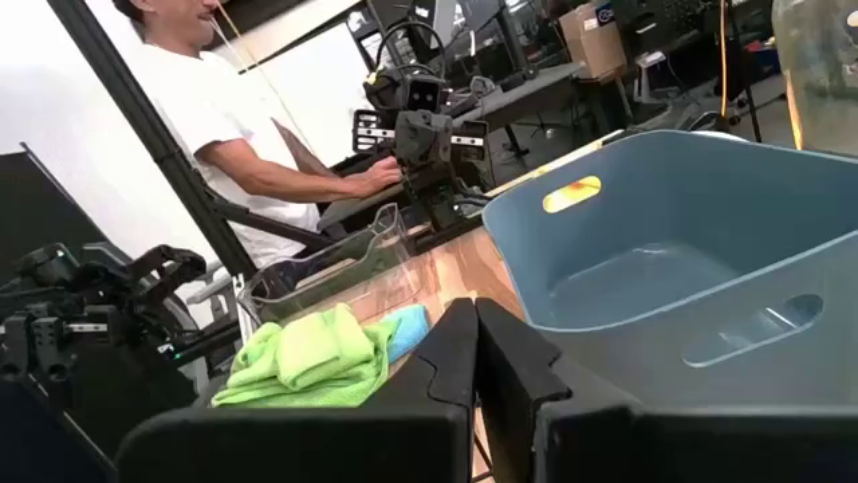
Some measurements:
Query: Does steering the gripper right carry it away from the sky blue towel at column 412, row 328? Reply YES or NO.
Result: YES
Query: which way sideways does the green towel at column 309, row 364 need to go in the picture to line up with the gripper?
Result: Right
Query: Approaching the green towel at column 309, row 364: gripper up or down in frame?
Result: Down
